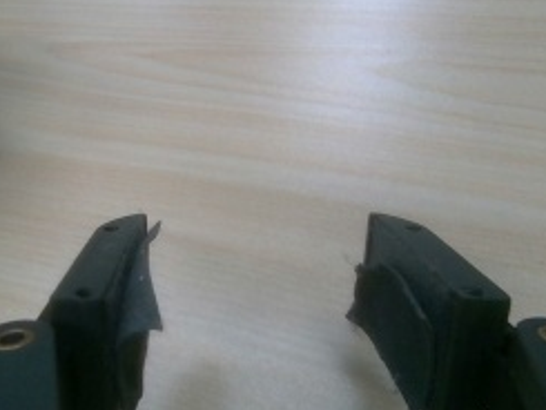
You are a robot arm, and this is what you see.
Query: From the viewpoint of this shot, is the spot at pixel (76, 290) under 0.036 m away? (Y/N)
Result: N
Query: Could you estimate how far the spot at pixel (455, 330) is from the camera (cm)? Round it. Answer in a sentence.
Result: Seen from the camera, the spot at pixel (455, 330) lies at a depth of 7 cm.
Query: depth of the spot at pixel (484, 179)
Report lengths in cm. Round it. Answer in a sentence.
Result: The spot at pixel (484, 179) has a depth from the camera of 15 cm.
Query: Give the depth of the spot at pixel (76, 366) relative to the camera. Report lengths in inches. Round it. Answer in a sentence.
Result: From the lens, the spot at pixel (76, 366) is about 3 in away.
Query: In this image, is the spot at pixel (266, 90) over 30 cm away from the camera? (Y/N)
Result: N
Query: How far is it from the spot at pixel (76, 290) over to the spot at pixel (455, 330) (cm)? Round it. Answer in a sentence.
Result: Taking depth into account, the spot at pixel (76, 290) and the spot at pixel (455, 330) are 5 cm apart.
